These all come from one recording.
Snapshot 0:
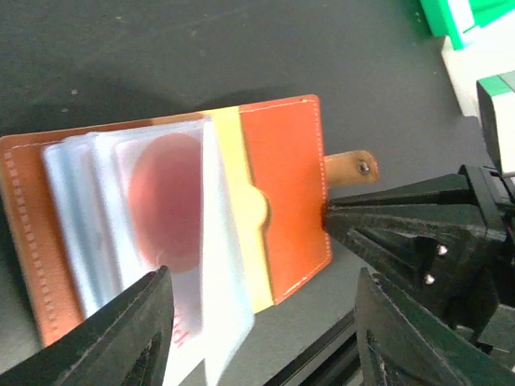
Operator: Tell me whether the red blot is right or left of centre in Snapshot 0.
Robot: Left
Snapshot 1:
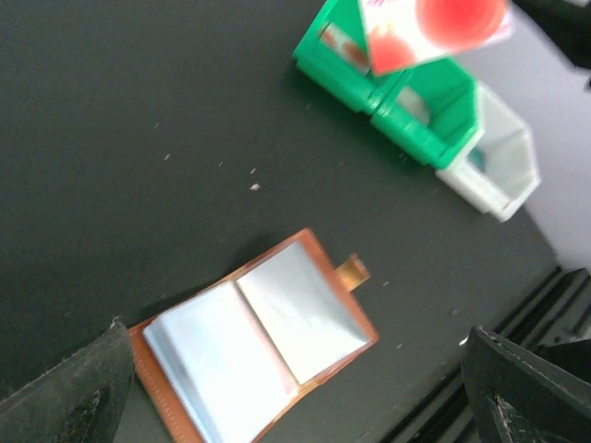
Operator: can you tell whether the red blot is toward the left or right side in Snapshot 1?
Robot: Right
